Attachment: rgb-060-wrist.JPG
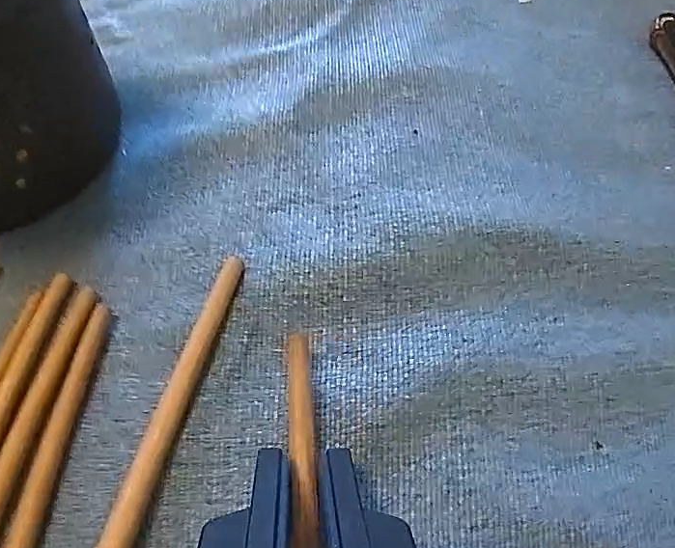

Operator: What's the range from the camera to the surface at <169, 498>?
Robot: approx. 12.6 centimetres
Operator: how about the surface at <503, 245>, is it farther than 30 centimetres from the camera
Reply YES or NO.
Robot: NO
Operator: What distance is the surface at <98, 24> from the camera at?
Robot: approx. 22.7 centimetres
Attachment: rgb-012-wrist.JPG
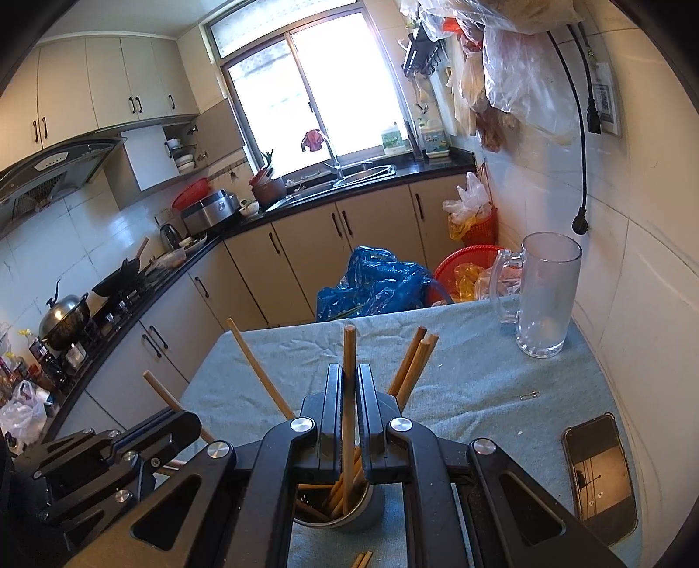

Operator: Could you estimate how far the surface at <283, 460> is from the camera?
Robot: approx. 6.3 centimetres
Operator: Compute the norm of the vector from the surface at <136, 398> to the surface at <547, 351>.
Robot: approx. 125.1 centimetres
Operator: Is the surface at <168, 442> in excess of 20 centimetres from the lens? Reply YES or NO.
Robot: NO
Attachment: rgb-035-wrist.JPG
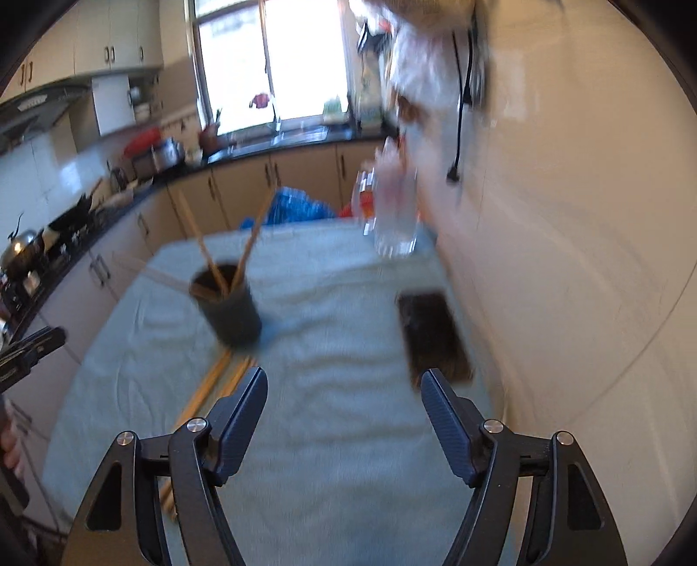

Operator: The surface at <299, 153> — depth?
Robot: approx. 127.9 centimetres
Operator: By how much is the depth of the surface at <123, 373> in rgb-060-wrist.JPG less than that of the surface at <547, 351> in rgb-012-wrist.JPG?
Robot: 14.4 centimetres
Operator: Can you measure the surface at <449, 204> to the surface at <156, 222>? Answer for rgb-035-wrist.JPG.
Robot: approx. 154.3 centimetres
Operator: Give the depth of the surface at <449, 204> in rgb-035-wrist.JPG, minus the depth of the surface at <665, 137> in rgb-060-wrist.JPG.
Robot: 52.2 centimetres
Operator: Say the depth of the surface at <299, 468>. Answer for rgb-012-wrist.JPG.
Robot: approx. 6.5 centimetres
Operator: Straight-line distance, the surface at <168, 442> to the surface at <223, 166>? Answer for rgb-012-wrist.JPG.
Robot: approx. 210.7 centimetres
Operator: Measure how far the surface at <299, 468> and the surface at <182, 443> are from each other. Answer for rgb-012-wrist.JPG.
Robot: approx. 9.0 centimetres
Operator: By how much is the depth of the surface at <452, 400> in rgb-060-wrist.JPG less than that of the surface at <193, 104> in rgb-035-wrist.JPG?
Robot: 123.8 centimetres
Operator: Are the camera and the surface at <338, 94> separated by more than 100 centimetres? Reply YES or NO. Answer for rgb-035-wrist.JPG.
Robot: YES
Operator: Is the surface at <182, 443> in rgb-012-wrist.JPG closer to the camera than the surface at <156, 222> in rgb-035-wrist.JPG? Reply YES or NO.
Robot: YES
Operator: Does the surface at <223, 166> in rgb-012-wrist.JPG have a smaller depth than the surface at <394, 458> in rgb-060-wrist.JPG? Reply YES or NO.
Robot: NO
